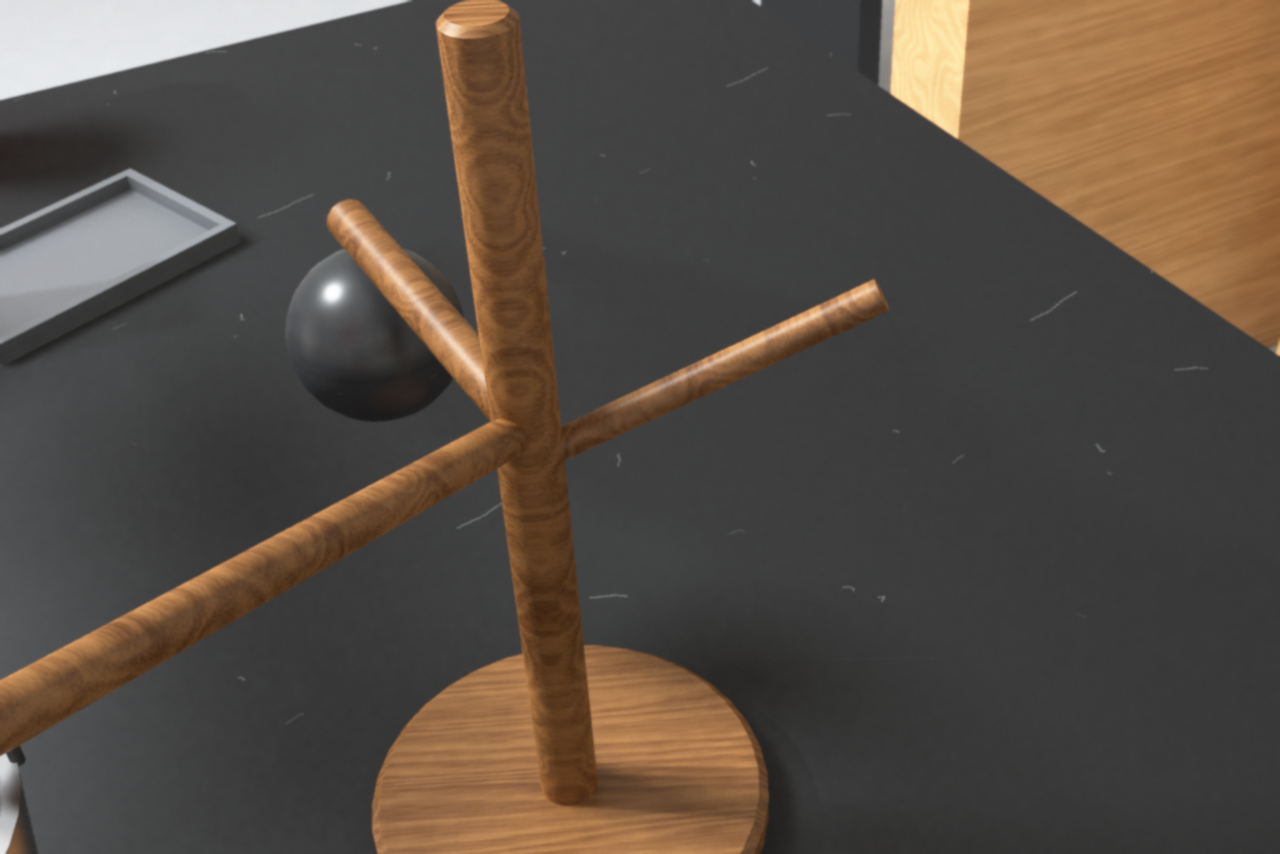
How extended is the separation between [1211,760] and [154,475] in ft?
1.422

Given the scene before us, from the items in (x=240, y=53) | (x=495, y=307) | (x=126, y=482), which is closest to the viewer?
(x=495, y=307)

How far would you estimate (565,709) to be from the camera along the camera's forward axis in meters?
0.480

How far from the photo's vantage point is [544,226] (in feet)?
2.691

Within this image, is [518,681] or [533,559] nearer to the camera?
[533,559]

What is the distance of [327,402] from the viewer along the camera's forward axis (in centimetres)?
49.4

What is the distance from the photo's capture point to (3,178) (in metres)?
0.892

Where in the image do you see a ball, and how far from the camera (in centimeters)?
(362, 343), 47.8 centimeters

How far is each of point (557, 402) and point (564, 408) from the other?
280mm

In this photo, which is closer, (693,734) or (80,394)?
(693,734)

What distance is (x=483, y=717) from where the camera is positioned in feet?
1.769

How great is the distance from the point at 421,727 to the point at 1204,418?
356 millimetres

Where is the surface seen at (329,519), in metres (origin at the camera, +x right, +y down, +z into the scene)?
(-0.068, 0.020, 0.345)

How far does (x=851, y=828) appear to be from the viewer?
51.3 centimetres

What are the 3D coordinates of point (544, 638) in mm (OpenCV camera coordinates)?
(-28, 62, 461)

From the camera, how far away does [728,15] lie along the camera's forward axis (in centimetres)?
101.6

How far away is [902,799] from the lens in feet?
1.708
